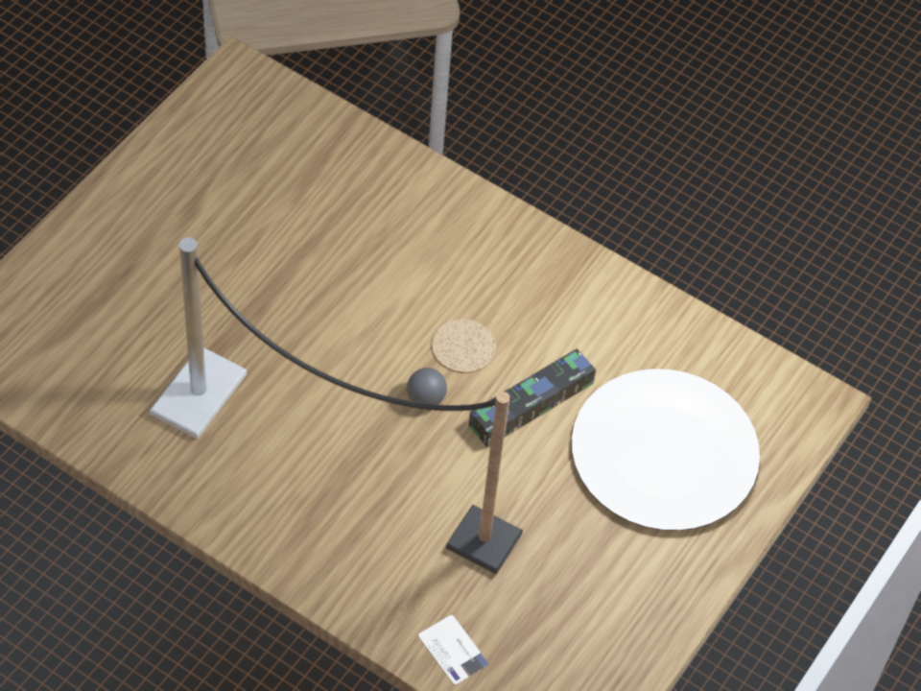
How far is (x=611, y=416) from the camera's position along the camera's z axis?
10.307 feet

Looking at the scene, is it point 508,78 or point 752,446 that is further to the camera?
point 508,78

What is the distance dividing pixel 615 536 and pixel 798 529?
3.393 feet

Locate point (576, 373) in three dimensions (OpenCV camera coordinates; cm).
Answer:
(16.2, 4.0, 314.3)

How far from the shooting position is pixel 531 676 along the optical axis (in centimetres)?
291.6

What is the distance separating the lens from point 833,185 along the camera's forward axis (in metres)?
4.449

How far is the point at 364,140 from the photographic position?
11.187ft

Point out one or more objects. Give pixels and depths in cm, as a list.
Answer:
- box (537, 394): 311.9 cm
- ball (427, 386): 309.9 cm

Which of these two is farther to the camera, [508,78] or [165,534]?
[508,78]

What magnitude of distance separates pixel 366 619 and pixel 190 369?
16.78 inches

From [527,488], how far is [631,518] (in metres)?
0.150

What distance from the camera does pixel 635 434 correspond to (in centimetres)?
313.2

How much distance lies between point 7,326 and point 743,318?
5.230 feet

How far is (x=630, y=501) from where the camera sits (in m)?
3.061

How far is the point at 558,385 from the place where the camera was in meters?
3.130

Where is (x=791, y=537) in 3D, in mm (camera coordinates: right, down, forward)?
(589, 342, 3985)

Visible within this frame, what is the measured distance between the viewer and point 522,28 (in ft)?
15.226

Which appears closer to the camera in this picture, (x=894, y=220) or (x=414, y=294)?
(x=414, y=294)
